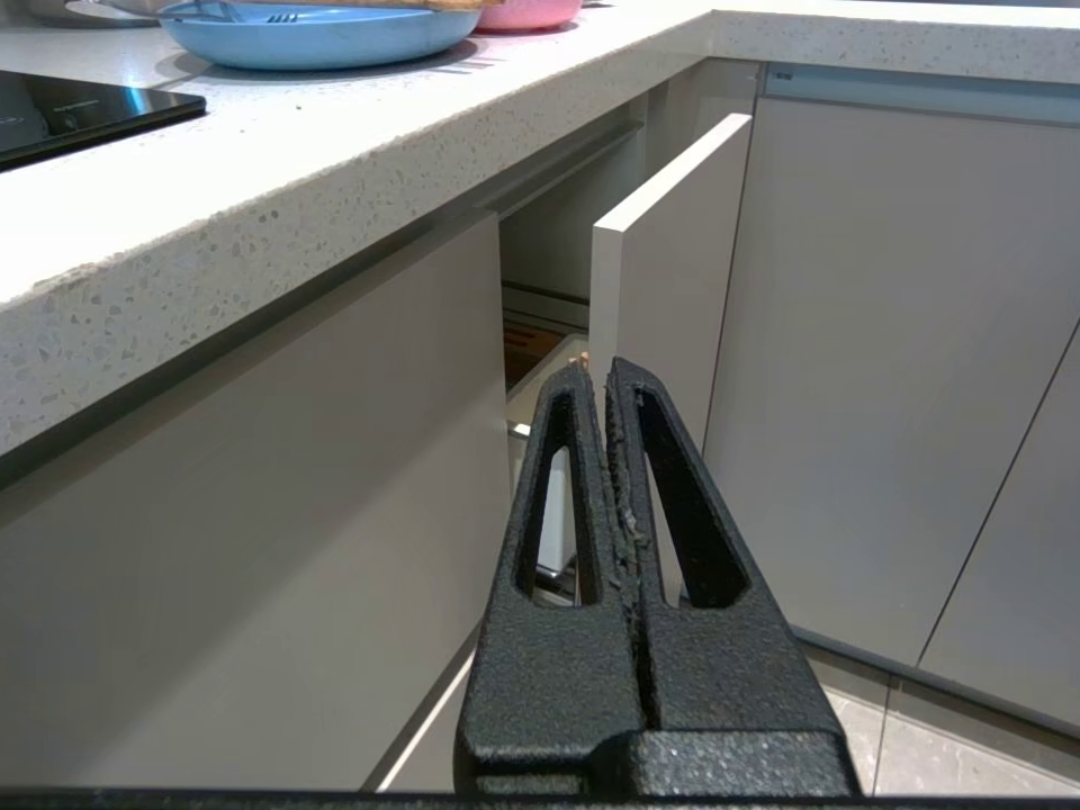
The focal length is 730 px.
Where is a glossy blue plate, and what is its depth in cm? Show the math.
Position in the image: (326, 37)
Endpoints: (170, 34), (458, 41)
Size in the image = sqrt((458 - 170)**2 + (41 - 34)**2) = 288 px
Physical size ~ 16.1 cm
Distance = focal length * physical size / size in the image = 730 * 16.1 / 288 = 40.8 cm
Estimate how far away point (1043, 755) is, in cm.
90.3
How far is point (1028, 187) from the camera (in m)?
0.613
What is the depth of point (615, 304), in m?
0.443
